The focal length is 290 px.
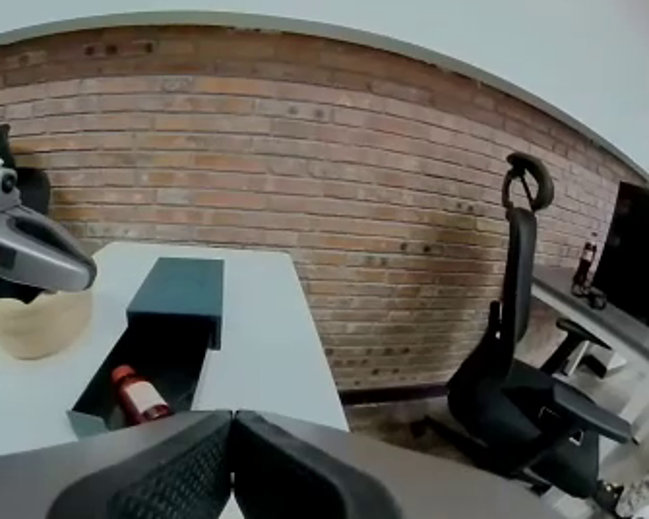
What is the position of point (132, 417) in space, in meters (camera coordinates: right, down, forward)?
(-0.198, 0.176, 0.246)

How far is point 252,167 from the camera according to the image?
904mm

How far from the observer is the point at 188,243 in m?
0.912

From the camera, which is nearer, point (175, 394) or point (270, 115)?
point (175, 394)

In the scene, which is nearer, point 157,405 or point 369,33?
point 157,405

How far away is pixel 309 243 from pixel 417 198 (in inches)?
17.45

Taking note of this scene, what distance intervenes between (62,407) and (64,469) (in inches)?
14.32

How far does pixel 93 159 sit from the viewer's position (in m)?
0.715

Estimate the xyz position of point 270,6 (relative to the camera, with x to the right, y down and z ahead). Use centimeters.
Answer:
(-9.9, -68.7, 65.4)

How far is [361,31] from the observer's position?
29.78 inches

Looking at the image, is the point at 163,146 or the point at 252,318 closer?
the point at 252,318

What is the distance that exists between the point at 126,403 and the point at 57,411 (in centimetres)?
11.0

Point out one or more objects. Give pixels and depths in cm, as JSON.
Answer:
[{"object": "brick wall", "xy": [252, 152], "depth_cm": 88.7}]

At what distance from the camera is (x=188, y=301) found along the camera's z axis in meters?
0.441

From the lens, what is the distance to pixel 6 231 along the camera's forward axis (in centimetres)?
13.5

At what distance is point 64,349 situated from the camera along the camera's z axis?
0.330m

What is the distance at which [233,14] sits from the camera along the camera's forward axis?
637mm

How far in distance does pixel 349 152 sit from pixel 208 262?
63.2 centimetres
